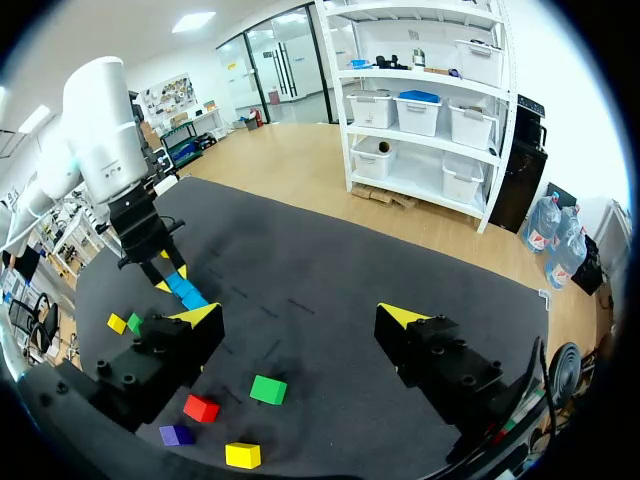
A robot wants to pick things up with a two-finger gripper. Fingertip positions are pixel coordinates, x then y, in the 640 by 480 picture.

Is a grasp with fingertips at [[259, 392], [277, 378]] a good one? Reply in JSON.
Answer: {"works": false, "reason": "finger_hits_object"}

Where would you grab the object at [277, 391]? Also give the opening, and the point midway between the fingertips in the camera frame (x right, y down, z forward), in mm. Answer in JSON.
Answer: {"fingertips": [[269, 363], [273, 419]], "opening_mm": 75, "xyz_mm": [-42, 189, 197]}

